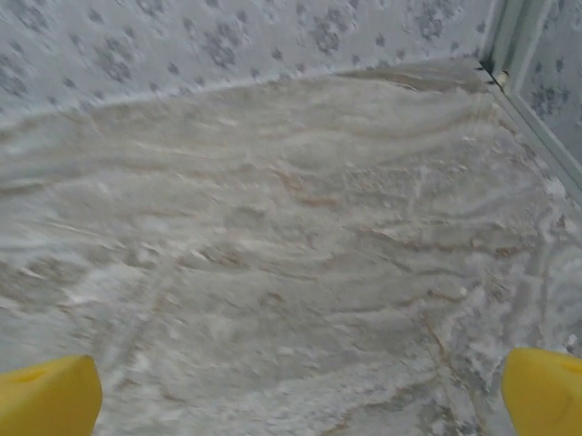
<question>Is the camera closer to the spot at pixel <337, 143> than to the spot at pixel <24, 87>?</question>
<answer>yes</answer>
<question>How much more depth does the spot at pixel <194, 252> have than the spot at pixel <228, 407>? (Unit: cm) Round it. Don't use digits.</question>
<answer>seven centimetres</answer>
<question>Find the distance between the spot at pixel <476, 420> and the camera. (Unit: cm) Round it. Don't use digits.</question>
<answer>twenty-one centimetres</answer>
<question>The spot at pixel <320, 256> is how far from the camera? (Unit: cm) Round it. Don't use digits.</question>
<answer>twenty-nine centimetres</answer>
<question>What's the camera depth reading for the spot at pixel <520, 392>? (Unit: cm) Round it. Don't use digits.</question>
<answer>nine centimetres</answer>
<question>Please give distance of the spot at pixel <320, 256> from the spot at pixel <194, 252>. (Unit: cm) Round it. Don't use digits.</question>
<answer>nine centimetres</answer>
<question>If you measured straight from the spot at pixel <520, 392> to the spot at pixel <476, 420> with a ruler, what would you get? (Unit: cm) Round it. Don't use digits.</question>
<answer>fifteen centimetres</answer>
